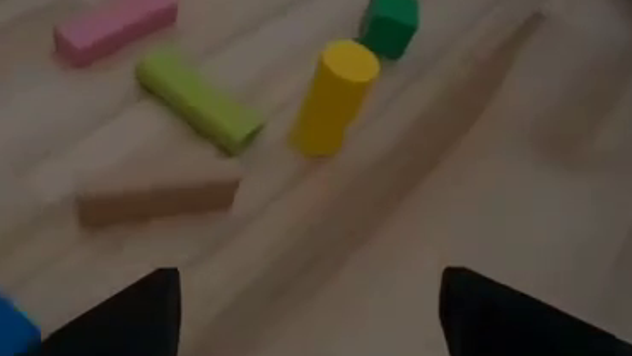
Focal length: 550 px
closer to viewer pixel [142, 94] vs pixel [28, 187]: Pixel [28, 187]
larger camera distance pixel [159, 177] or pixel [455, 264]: Pixel [455, 264]
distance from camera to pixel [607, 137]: 15.9 inches
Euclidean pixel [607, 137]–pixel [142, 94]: 12.4 inches
